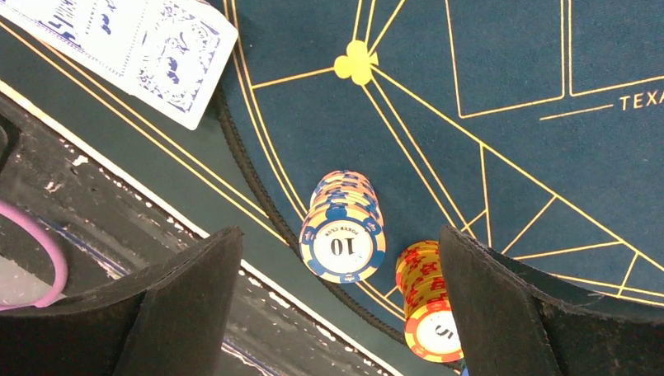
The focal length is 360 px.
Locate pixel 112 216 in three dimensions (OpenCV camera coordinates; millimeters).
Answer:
(-156, 20, 258)

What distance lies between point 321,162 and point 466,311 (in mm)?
136

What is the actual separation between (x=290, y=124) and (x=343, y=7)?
0.073 metres

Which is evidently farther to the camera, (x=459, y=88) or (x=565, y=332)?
(x=459, y=88)

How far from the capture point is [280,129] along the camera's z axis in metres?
0.223

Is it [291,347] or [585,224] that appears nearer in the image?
[585,224]

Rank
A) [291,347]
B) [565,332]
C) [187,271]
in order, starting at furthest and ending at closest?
1. [291,347]
2. [187,271]
3. [565,332]

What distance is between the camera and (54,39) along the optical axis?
20.1 cm

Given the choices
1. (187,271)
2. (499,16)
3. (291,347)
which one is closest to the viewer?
(187,271)

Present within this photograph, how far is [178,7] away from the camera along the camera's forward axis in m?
0.187

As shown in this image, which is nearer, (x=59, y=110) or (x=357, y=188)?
(x=357, y=188)

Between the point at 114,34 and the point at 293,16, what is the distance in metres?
0.097

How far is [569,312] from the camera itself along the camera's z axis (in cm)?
6.2

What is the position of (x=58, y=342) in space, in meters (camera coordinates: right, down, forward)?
(-0.042, 0.024, 0.056)

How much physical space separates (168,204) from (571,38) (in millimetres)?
268

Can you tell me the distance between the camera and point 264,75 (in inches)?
8.37

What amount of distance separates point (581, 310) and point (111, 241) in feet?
0.949

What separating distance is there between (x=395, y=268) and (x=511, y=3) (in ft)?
0.559

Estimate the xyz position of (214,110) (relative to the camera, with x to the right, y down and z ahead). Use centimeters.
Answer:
(-7.2, -4.8, 22.3)

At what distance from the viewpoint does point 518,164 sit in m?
0.216

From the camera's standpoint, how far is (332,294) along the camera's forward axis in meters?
0.264

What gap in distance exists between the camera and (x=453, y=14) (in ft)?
0.631

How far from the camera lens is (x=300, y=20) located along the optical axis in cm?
20.1
